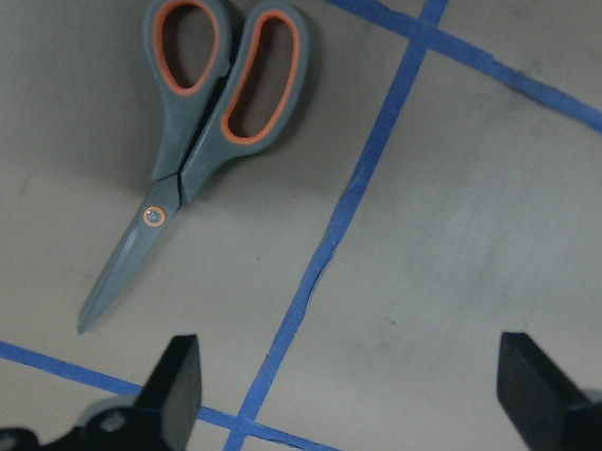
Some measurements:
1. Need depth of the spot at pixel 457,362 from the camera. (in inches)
11 inches
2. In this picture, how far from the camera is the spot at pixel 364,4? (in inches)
9 inches
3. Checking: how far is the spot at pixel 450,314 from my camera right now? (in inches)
11 inches
